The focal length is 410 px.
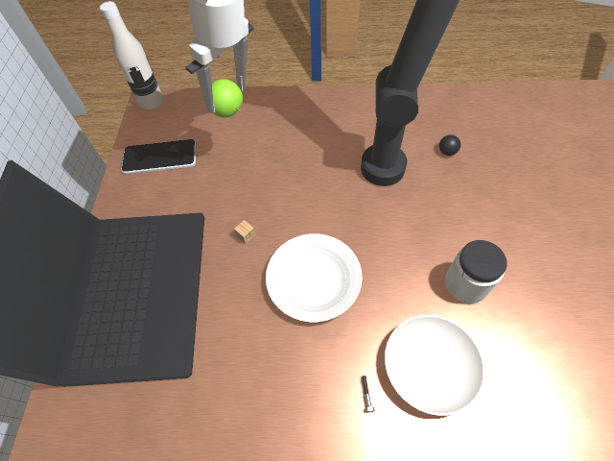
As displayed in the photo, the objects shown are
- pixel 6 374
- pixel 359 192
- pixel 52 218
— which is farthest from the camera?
pixel 359 192

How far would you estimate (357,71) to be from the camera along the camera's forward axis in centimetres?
215.0

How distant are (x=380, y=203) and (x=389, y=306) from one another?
21.4 centimetres

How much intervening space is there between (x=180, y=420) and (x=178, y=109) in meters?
0.678

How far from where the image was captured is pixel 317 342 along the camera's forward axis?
2.229 ft

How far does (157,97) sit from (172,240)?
0.392 meters

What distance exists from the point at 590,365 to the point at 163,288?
2.313 feet

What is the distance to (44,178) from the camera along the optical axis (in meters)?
0.999

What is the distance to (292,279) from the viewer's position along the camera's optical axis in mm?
735

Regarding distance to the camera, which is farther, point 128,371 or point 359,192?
point 359,192

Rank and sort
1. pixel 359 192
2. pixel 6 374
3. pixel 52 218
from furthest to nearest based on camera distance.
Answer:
pixel 359 192, pixel 52 218, pixel 6 374

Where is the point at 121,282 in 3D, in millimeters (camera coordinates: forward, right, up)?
(733, -328, -92)

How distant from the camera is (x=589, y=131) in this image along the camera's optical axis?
894 mm

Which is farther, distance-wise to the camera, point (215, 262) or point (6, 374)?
point (215, 262)

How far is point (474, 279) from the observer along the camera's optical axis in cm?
63.7

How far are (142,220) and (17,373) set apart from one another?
32.1 cm

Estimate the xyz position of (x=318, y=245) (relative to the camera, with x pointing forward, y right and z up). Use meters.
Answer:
(0.758, 0.022, -0.027)

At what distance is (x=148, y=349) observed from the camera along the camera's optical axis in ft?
2.203

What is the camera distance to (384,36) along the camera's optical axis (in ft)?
7.511

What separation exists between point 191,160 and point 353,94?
0.407 meters

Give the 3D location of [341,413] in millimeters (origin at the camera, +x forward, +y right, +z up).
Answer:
(623, 51, -275)

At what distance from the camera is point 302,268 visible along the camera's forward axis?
2.444ft

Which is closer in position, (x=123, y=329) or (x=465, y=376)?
(x=465, y=376)
